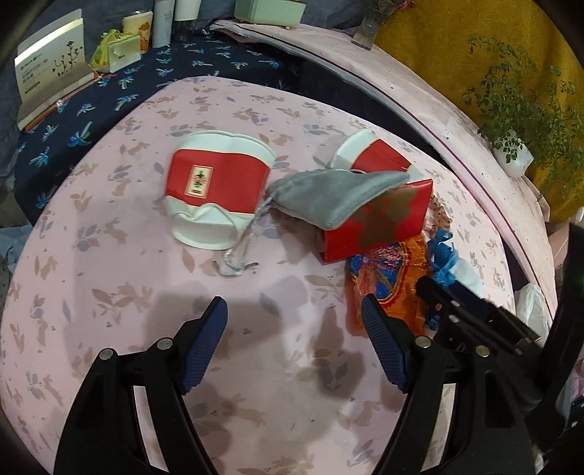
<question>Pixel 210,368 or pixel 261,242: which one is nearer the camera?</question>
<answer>Pixel 210,368</answer>
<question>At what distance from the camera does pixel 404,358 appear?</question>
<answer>About 67 mm</answer>
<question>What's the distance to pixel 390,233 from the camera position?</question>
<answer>About 159 mm</answer>
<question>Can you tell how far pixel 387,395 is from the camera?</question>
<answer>About 133 mm</answer>
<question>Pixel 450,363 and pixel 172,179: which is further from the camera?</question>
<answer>Pixel 172,179</answer>
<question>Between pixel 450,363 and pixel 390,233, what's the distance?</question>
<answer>About 111 mm</answer>
